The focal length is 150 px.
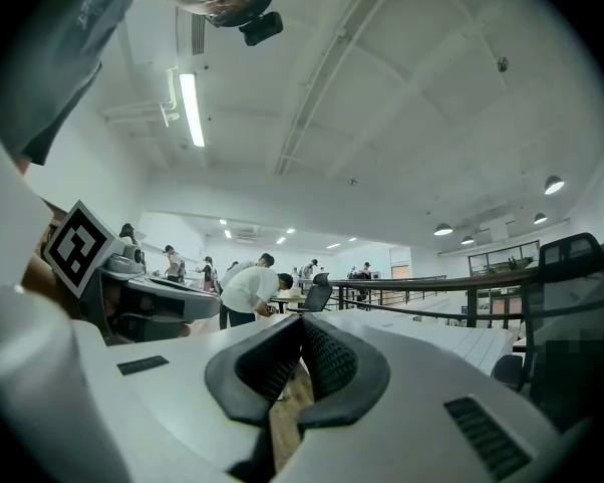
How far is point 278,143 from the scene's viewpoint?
246.3cm

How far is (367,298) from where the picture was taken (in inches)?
178.32

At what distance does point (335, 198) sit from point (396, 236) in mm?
2288

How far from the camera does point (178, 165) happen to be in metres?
2.75

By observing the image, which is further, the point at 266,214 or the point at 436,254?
the point at 436,254

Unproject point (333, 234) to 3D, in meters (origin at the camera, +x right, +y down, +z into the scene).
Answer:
(0.765, -0.169, 3.613)

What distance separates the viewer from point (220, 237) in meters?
5.48

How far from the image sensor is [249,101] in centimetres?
168.8

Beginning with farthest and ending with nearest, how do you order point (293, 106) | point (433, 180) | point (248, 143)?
point (433, 180), point (248, 143), point (293, 106)

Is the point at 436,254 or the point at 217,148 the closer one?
the point at 217,148

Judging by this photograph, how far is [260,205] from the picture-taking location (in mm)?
3149

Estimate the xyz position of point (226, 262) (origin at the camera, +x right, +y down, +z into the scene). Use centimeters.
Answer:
(-288.1, 80.9, 542.0)

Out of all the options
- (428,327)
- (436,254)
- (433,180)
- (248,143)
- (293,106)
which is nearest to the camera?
(428,327)

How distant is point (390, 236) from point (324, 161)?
2.87 m

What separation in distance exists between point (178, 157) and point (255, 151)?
1867 millimetres

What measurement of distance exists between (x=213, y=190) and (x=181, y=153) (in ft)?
3.77

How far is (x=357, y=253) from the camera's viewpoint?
5.31 m

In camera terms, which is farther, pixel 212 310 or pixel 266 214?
pixel 266 214

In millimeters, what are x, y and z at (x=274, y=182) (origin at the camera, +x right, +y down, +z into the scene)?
(-634, -1351, 3297)

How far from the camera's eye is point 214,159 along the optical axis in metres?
2.81

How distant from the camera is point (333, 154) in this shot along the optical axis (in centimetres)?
281.2

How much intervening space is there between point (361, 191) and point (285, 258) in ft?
11.47

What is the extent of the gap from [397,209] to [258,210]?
4031mm
